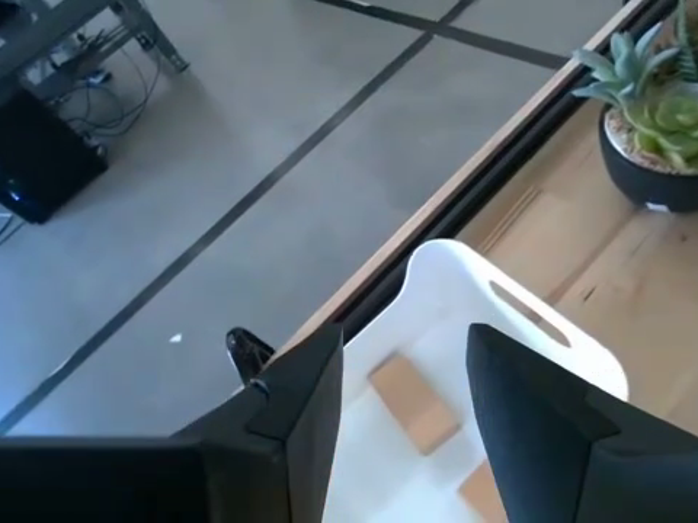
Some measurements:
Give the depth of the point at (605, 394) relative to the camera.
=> approximately 70 millimetres
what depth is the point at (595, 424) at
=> approximately 61 millimetres
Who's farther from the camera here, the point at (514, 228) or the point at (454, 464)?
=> the point at (514, 228)
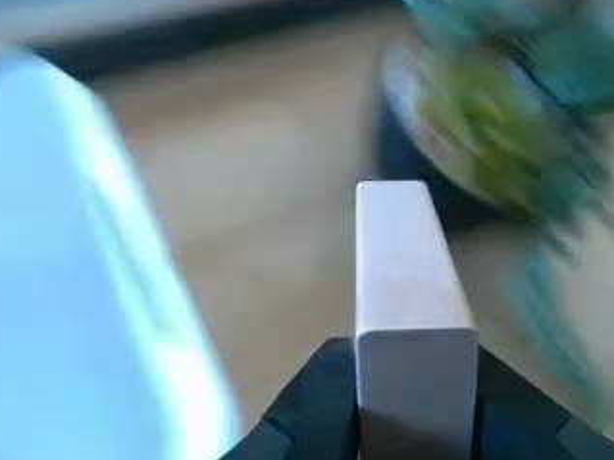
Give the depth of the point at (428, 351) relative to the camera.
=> approximately 74 millimetres
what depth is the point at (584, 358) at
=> approximately 288 millimetres
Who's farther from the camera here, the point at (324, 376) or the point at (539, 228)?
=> the point at (539, 228)
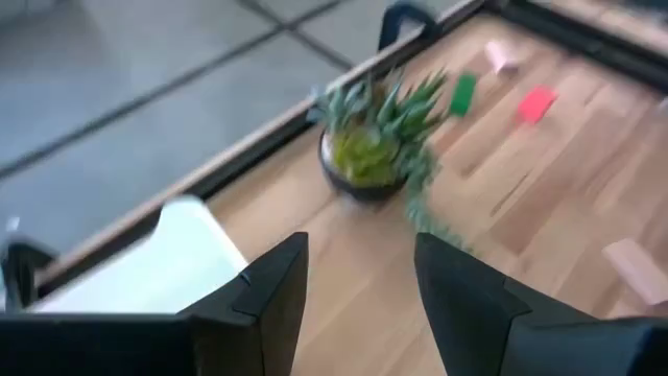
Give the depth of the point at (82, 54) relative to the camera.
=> approximately 1986 millimetres
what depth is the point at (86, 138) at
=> approximately 1629 millimetres
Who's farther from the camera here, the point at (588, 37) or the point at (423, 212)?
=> the point at (588, 37)
